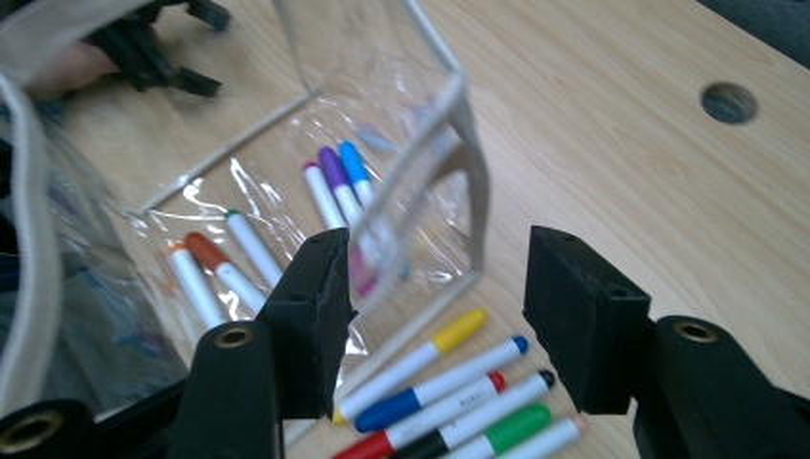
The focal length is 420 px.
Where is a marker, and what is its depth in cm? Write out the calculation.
Pixel: (398, 406)
Edges: (356, 427), (525, 343)
Span in pixels = √((525 − 356)² + (427 − 343)²) = 189 px
Real span ≈ 13.3 cm
Distance = focal length × real span ÷ span in pixels = 420 × 13.3 ÷ 189 = 29.6 cm
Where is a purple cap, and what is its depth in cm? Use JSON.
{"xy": [329, 161], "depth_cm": 36.3}
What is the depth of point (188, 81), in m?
0.387
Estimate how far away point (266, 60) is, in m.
0.434
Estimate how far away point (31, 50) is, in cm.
23.8
